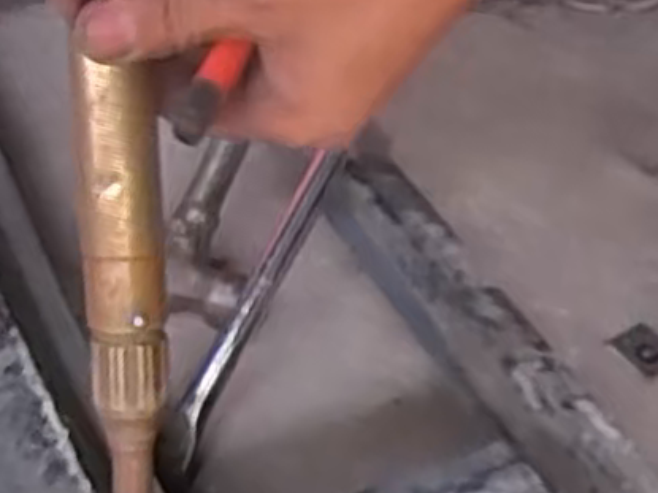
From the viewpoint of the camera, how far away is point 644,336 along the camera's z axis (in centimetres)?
75.1

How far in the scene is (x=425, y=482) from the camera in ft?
1.861

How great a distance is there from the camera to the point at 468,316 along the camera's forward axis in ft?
2.191

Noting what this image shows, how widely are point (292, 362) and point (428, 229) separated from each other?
0.127m

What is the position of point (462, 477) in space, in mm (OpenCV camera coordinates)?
(63, 110, 567)

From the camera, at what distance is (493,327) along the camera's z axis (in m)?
0.663

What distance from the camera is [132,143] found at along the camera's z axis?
35.9 centimetres

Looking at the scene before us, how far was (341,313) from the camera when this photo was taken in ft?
2.585

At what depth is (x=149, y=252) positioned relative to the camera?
36.7 cm

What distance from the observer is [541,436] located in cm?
62.2

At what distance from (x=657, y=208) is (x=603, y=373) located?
0.173 meters

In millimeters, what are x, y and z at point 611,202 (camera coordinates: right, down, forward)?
(214, -35, 906)

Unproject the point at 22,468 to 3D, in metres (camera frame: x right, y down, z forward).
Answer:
(-0.148, 0.107, 0.555)

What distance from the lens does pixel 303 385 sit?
0.730 meters

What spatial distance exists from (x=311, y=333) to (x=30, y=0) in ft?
1.560
